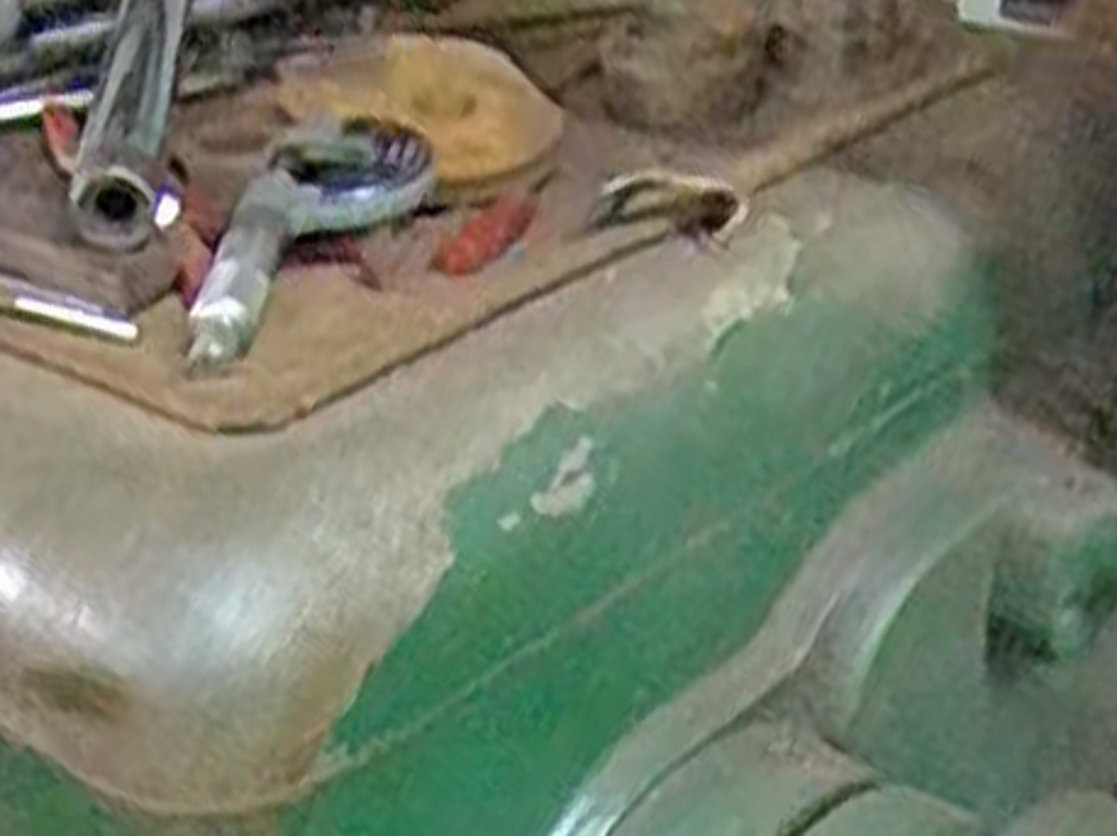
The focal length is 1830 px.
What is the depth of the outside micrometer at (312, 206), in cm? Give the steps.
Edge pixels: (187, 345), (431, 145)
True size ≈ 8.8 cm
Size in pixels = √((431 - 187)² + (345 - 145)²) = 315 px
Distance from the camera = focal length × true size / size in pixels = 1830 × 8.8 / 315 = 51.1 cm
